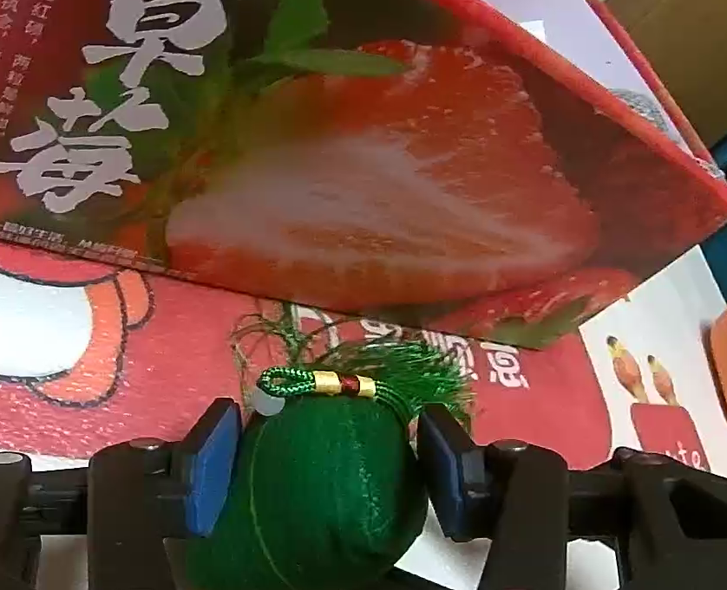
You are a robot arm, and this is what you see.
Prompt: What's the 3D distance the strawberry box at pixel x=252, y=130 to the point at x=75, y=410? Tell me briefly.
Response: roughly 89 mm

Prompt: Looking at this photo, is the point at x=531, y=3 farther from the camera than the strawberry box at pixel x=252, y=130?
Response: Yes.

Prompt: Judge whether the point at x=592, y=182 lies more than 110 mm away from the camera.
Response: Yes.

